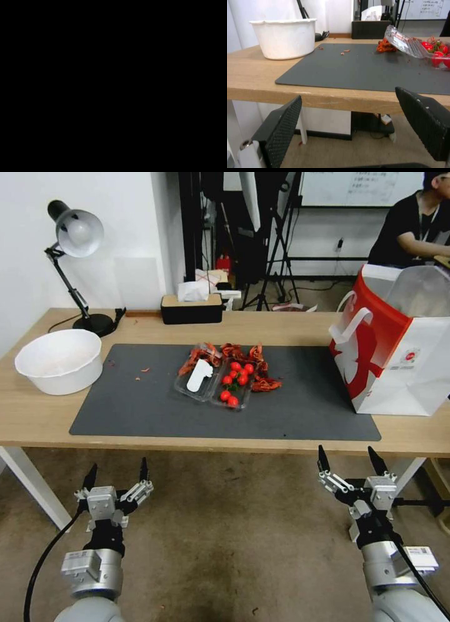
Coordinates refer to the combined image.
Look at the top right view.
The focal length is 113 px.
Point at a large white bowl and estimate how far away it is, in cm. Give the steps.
Pixel: (284, 37)
Edge pixels: (258, 40), (314, 38)
Span in the image = sqrt((314 - 258)^2 + (40 - 38)^2) = 56 px
Physical span: about 19.5 cm
Depth = focal length * physical span / span in the image = 113 * 19.5 / 56 = 39.3 cm
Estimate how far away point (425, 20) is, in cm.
227.9
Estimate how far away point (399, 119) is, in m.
1.339
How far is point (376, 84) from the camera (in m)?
0.244
